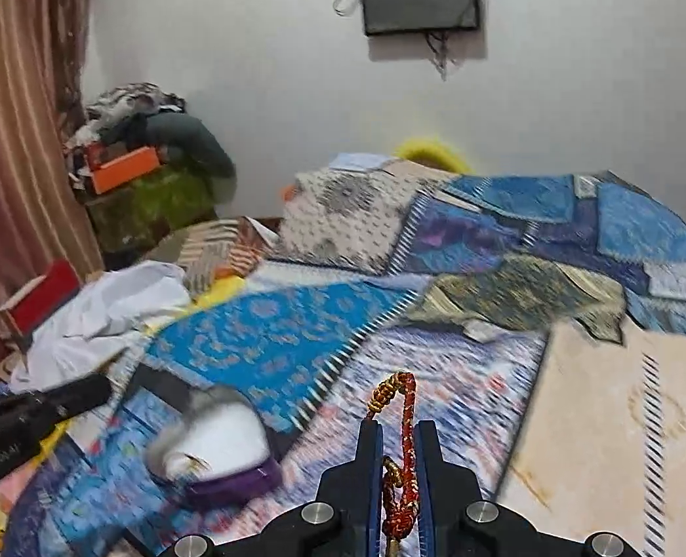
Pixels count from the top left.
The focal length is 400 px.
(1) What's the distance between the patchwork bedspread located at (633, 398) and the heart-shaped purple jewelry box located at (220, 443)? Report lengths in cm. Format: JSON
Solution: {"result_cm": 31.7}
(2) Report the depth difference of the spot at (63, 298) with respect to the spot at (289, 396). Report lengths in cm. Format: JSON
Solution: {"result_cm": 70.9}
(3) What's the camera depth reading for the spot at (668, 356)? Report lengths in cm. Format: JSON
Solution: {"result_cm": 27.4}
